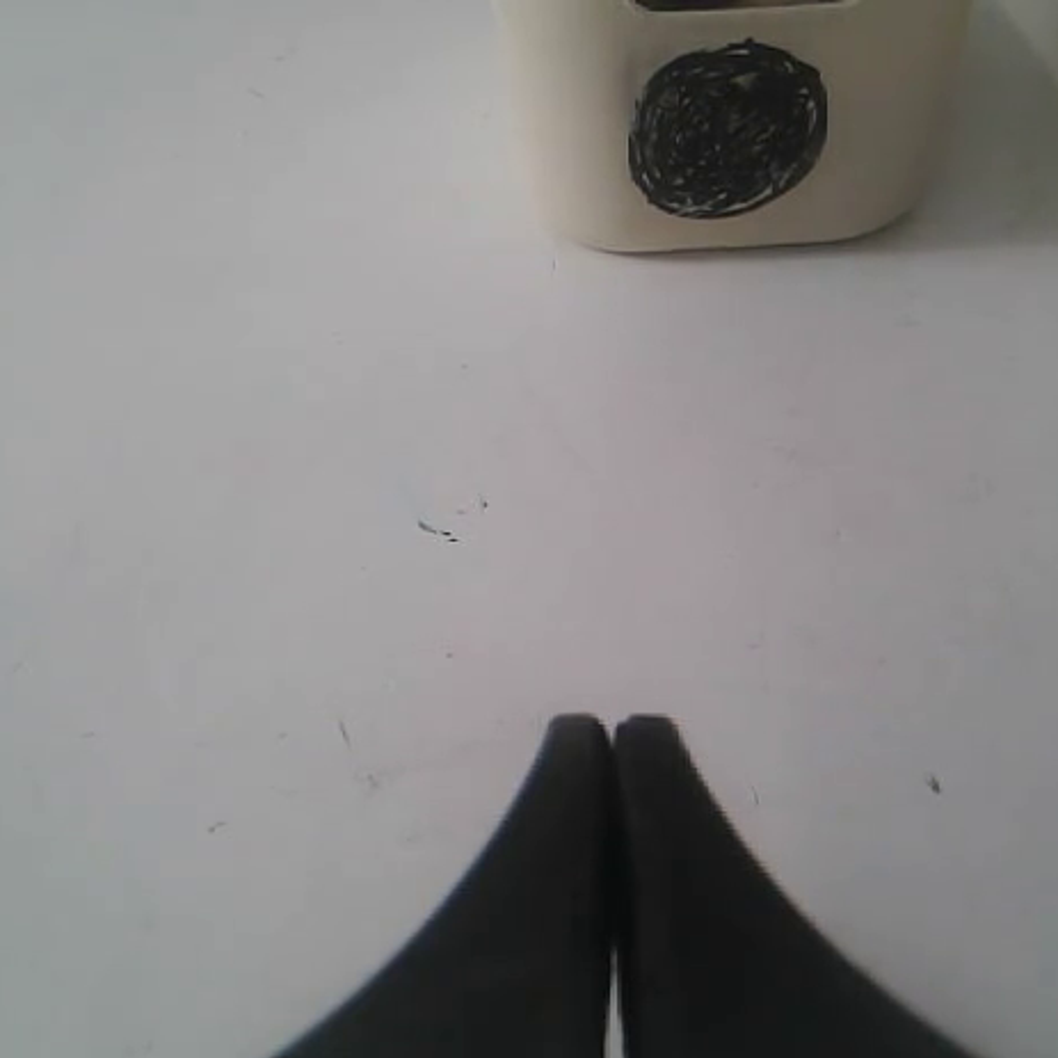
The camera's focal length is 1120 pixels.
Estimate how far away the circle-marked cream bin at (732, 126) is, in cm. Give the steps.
Physical span ≈ 15.1 cm
Edge pixels: (522, 125), (942, 125)
Span in the image = 942 - 522 = 420 px
Depth = focal length · physical span / span in the image = 1120 · 15.1 / 420 = 40.3 cm
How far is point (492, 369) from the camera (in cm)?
38.1
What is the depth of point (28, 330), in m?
0.407
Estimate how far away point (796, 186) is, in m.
0.404
